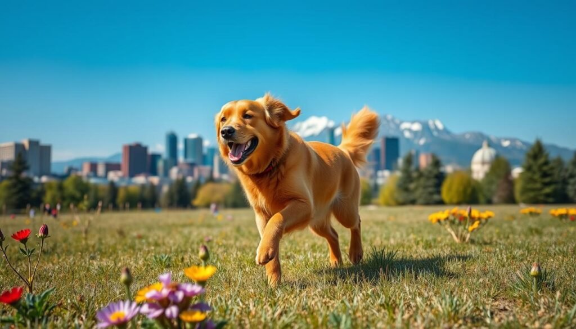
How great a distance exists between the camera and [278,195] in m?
4.21

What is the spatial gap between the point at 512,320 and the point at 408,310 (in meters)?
0.63

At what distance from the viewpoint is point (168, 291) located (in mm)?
2105

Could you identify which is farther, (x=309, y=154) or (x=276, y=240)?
(x=309, y=154)

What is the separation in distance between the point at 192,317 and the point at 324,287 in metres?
1.62

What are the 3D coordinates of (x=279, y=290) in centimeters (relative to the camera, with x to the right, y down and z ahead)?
(-7, 101, 341)

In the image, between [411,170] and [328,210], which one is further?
[411,170]

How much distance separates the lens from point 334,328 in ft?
8.05

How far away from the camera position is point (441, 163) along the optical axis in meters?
61.1

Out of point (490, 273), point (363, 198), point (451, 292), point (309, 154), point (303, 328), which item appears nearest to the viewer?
point (303, 328)

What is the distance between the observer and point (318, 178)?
4836 millimetres

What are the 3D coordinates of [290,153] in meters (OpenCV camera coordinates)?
(0.03, -0.12, 4.39)

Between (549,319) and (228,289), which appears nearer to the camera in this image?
(549,319)

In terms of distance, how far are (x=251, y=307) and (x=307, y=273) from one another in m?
1.57

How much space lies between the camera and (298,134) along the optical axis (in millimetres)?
4914

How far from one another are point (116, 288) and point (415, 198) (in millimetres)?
60806

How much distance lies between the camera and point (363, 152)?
6.70 m

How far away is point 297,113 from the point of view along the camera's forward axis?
15.1 ft

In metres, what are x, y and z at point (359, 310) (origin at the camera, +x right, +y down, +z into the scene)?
(0.48, 0.98, 2.85)

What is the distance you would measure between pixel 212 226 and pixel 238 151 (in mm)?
10723

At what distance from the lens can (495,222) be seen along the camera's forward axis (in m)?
12.1

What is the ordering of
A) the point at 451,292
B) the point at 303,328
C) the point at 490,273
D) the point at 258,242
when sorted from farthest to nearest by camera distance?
1. the point at 258,242
2. the point at 490,273
3. the point at 451,292
4. the point at 303,328

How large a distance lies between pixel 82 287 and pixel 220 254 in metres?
2.25
